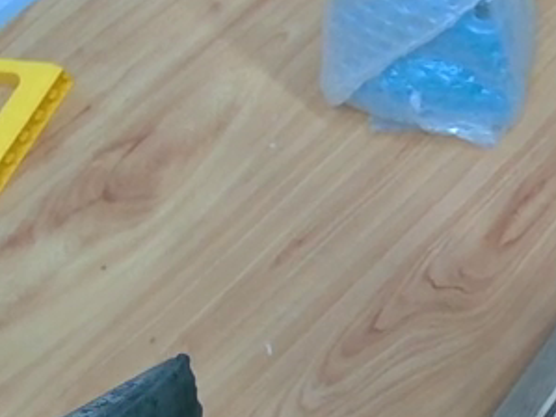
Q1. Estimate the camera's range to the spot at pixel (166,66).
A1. That's 21.2in.

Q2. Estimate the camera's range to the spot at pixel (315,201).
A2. That's 18.5in.

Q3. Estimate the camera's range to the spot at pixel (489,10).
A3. That's 15.8in.

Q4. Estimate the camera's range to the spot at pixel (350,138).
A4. That's 19.1in.

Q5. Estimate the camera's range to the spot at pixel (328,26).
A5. That's 17.6in.

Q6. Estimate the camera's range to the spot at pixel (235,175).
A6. That's 19.3in.

